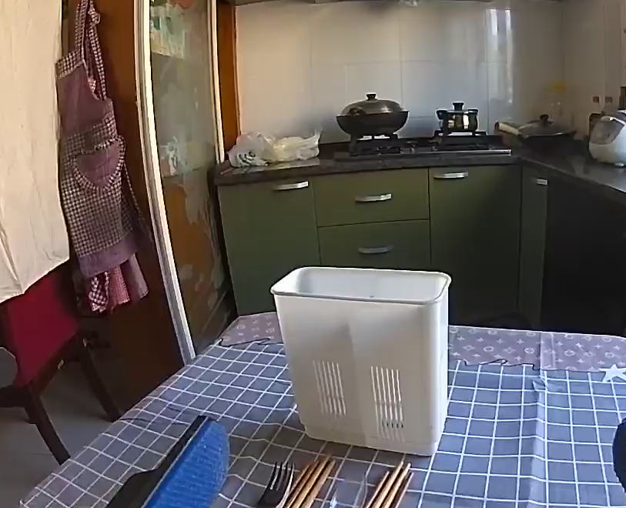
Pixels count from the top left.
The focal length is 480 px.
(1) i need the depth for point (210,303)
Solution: 6.1 feet
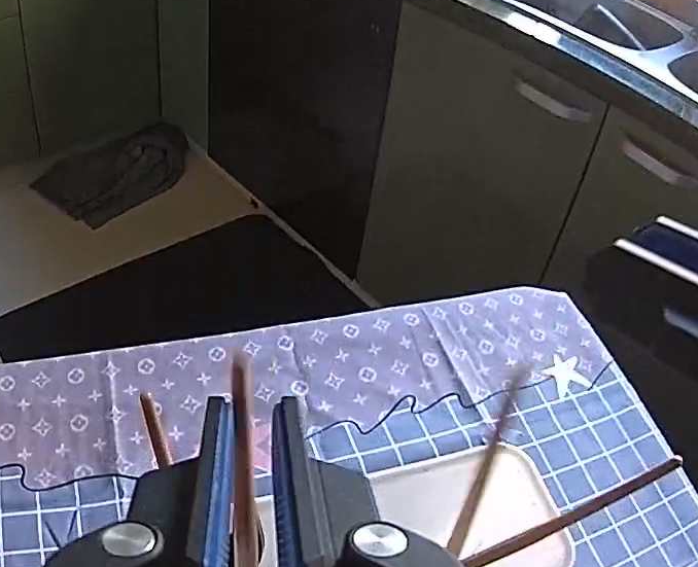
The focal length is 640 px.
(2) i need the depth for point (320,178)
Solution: 4.6 feet
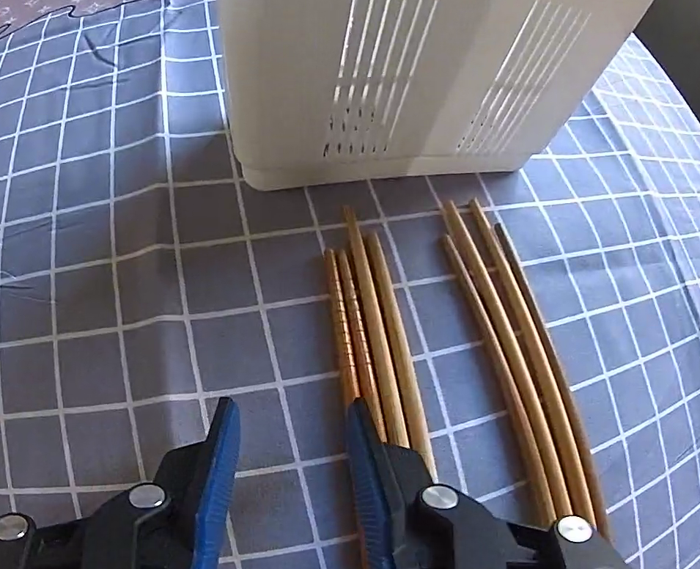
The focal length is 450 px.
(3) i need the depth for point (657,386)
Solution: 0.6 feet
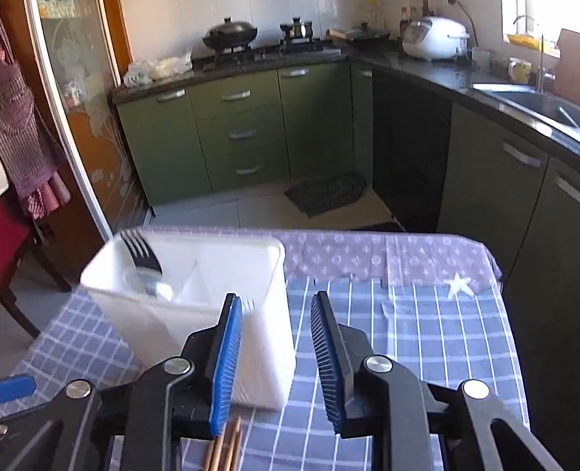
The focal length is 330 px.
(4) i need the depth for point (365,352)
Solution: 0.3 feet
